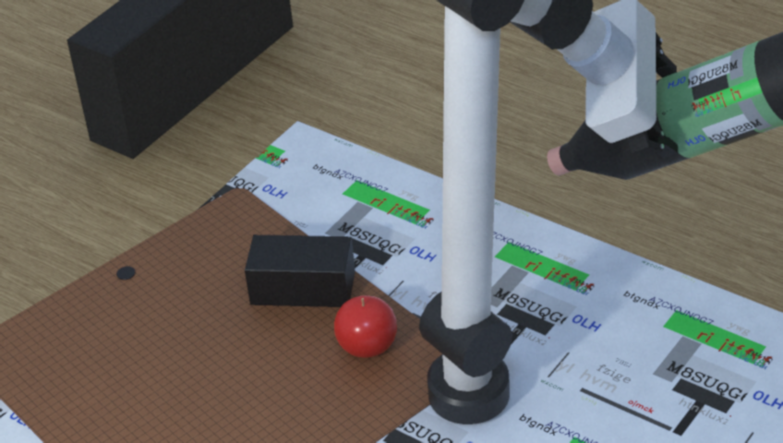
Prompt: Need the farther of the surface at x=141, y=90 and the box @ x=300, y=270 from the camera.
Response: The surface at x=141, y=90.

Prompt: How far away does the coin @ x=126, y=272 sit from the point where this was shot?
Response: 2.03 meters.

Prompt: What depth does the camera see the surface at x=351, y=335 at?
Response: 1.87 meters.

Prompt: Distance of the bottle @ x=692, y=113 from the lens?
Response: 1.77 meters.

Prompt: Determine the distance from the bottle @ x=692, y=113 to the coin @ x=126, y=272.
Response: 0.68 meters.

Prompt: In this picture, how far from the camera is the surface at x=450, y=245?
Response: 1.70 meters.

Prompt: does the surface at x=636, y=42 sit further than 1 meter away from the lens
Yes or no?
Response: Yes.

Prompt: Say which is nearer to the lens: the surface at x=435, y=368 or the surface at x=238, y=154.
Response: The surface at x=435, y=368.

